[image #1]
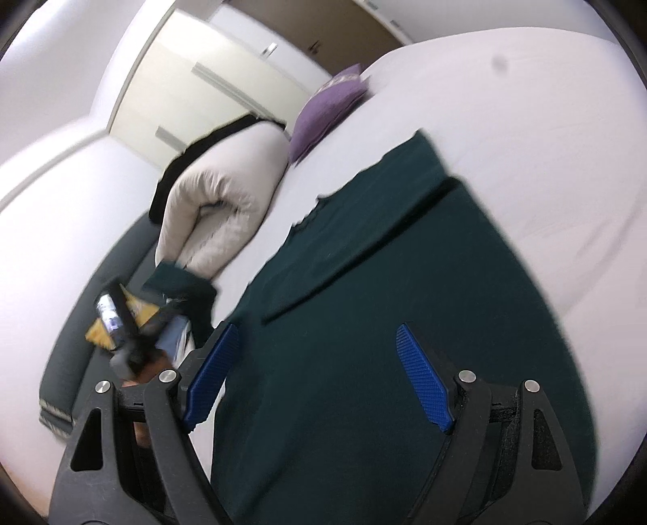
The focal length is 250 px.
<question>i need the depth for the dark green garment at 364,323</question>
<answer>It's roughly 9.9 in from the lens.</answer>
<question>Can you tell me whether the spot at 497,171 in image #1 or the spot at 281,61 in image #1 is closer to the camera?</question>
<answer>The spot at 497,171 in image #1 is closer to the camera.</answer>
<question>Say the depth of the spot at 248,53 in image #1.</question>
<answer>That's 67.9 in.</answer>
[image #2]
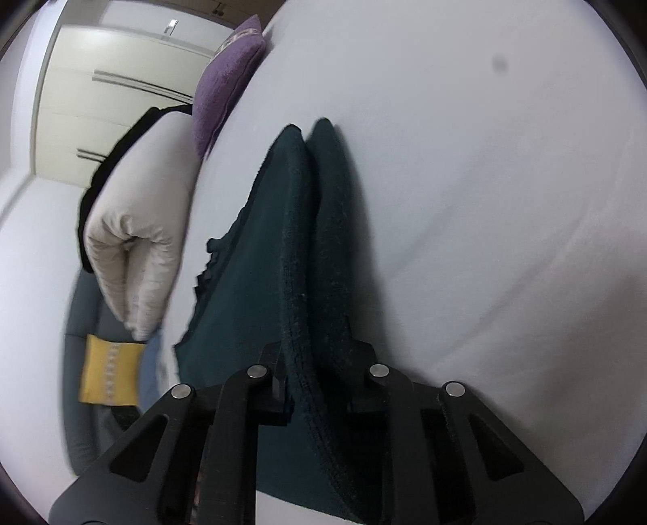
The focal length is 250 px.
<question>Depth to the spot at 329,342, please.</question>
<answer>Somewhere near 3.7 in.</answer>
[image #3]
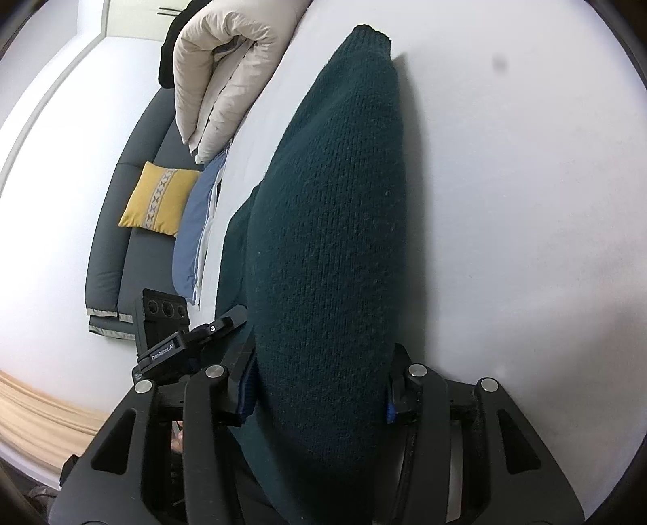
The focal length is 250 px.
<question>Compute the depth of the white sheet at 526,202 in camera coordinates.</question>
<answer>It's 3.1 in away.</answer>
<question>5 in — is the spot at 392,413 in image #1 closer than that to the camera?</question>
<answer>no</answer>
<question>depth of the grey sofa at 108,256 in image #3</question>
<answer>Maybe 46.7 in.</answer>
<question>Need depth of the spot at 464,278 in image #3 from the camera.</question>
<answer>Somewhere near 3.9 in.</answer>
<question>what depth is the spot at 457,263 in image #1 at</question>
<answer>Its depth is about 7.9 in.</answer>
